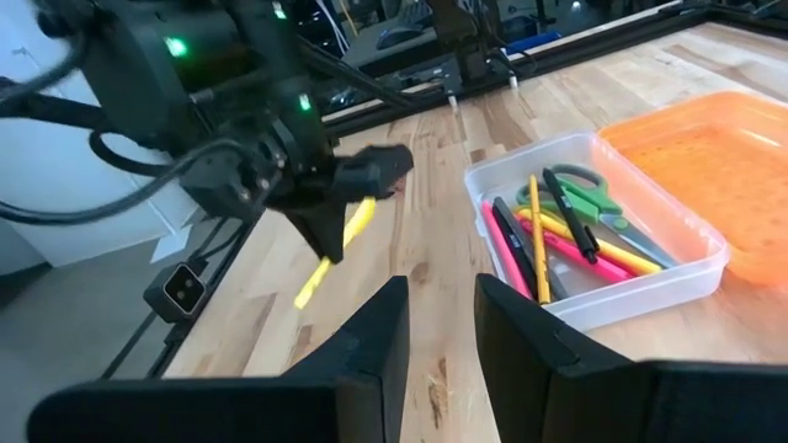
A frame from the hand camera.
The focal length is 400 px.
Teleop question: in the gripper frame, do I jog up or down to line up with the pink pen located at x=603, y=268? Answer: down
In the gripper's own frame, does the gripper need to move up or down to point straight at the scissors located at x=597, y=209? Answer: down
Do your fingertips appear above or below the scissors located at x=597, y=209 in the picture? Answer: below
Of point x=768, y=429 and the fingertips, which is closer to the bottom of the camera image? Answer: point x=768, y=429
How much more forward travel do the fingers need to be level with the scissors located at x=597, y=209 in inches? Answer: 8.8 inches
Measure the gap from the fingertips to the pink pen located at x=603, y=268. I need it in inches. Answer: 8.4 inches
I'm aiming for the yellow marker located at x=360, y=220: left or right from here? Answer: left
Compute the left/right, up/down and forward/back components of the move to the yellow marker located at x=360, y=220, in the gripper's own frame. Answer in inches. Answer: left by 2.1 inches; down by 3.0 inches; forward by 10.4 inches
